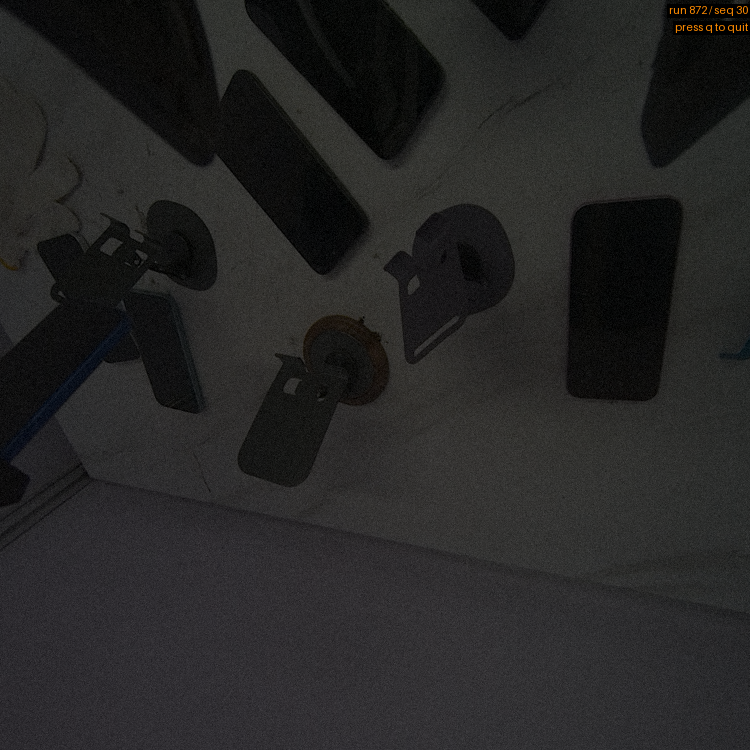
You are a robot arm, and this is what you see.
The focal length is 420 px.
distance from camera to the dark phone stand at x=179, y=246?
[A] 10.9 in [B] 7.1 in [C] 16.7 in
[C]
